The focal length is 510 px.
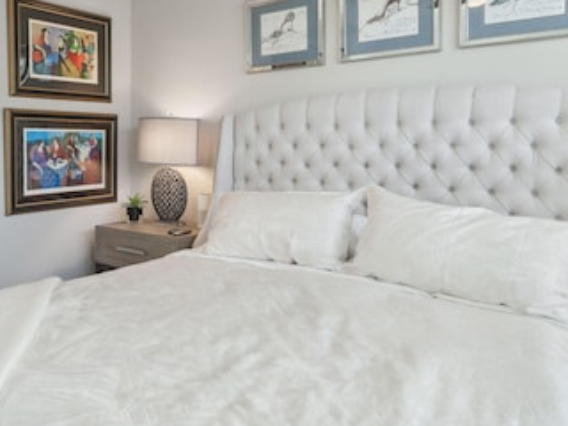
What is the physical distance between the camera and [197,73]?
3420mm

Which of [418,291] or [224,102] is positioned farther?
[224,102]

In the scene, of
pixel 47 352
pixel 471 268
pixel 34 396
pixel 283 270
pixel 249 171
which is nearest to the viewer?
pixel 34 396

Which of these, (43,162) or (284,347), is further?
(43,162)

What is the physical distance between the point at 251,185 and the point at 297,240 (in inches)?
34.0

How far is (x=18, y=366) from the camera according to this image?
1200 mm

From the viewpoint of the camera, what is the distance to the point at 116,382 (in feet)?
3.66

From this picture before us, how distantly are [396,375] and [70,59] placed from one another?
3054 millimetres

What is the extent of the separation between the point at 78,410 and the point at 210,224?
1867mm

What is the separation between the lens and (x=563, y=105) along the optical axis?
2.18m

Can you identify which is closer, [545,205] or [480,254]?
[480,254]

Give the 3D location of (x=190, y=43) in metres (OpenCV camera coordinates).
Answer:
(-0.66, -1.19, 3.43)

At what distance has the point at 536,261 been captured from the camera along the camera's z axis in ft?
5.92

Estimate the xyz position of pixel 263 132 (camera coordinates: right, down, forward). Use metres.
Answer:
(-0.13, -0.50, 3.02)

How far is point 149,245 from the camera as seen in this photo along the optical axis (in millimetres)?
3102

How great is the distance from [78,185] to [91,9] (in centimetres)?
125

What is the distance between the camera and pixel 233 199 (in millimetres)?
2650

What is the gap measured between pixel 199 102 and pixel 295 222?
4.89 feet

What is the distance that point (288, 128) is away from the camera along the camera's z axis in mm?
2926

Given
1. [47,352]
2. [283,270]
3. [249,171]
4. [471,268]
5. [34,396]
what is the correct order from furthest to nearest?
1. [249,171]
2. [283,270]
3. [471,268]
4. [47,352]
5. [34,396]

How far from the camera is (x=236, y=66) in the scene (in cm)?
325

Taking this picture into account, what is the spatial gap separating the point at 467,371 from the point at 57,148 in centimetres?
293

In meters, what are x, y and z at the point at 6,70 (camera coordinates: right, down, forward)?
(-1.70, -0.88, 2.96)
